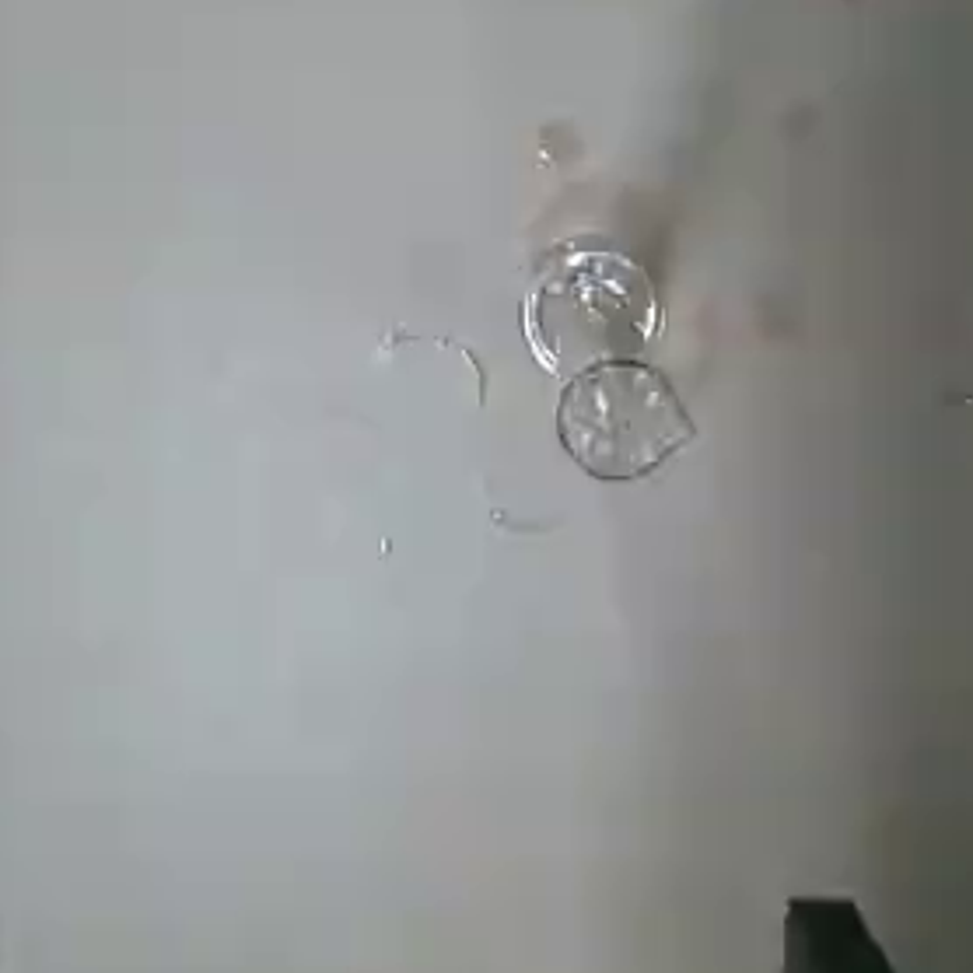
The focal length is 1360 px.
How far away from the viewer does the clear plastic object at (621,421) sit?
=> 573 millimetres
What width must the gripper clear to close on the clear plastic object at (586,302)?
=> 55 millimetres
